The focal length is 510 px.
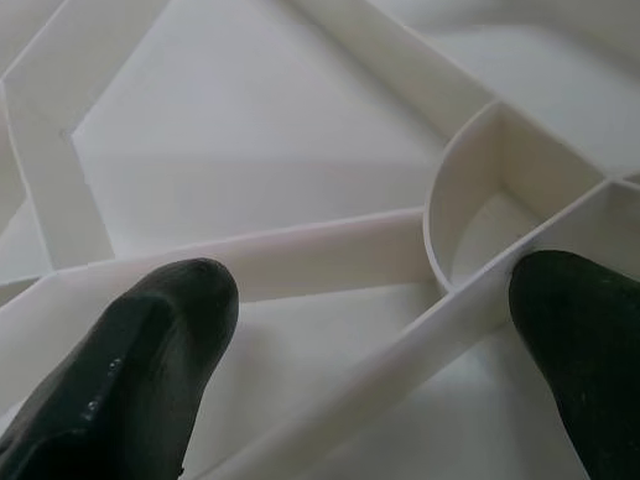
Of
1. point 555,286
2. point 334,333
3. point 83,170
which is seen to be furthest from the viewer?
point 83,170

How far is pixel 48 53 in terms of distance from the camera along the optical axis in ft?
0.607

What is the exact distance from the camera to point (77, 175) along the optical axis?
199 millimetres

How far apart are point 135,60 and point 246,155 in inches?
3.14

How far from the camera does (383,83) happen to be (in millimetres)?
148

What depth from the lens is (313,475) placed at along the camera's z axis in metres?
0.101

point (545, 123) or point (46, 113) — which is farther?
point (46, 113)

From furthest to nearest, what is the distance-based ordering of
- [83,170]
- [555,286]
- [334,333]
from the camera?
[83,170]
[334,333]
[555,286]

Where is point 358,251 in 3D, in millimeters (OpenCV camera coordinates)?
(9, 3, 114)

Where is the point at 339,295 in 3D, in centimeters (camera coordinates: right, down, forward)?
(0.5, 1.3, 11.8)

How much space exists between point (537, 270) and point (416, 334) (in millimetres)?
24

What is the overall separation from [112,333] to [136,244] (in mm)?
87

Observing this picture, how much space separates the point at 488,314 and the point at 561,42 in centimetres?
8.1

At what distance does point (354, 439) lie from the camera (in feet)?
0.333

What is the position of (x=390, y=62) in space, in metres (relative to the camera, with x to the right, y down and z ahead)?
(0.020, -0.050, 0.143)

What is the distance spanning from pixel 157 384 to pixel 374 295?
6.0cm

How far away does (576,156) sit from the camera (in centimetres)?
9.5

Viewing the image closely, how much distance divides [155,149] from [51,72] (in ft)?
0.185

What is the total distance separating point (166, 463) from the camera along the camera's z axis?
2.79 inches

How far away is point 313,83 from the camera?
15.9 centimetres

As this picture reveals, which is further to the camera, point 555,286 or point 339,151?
point 339,151

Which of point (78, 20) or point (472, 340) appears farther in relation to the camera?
point (78, 20)

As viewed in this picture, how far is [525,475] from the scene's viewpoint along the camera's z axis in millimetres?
89
